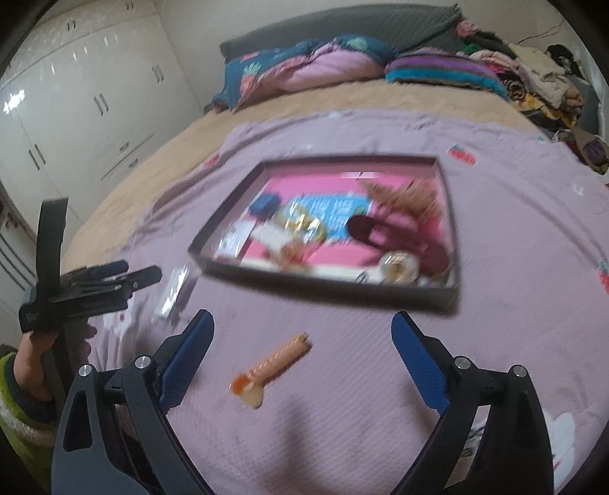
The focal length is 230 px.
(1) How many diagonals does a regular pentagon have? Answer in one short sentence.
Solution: A regular pentagon has five diagonals.
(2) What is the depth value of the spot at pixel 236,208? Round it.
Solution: about 14 in
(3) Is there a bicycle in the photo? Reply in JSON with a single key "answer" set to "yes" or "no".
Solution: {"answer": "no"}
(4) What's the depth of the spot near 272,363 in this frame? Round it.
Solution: about 7 in
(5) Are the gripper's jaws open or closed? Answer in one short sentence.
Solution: The gripper's jaws are open.
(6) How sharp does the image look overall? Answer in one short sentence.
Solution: The image is somewhat soft and hazy, so small details are blurred.
